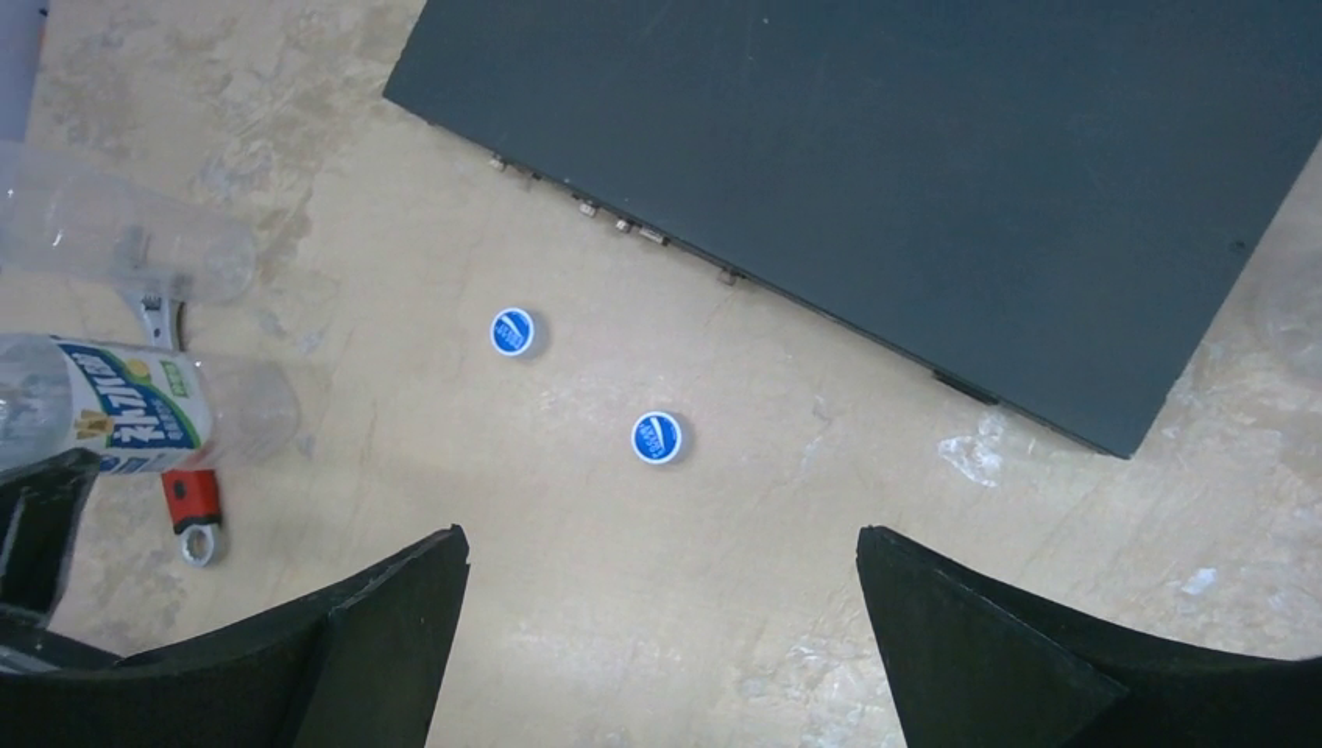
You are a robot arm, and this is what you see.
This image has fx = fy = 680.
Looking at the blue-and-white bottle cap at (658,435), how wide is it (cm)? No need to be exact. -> roughly 3 cm
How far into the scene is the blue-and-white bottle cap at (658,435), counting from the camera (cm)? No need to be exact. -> Roughly 37 cm.
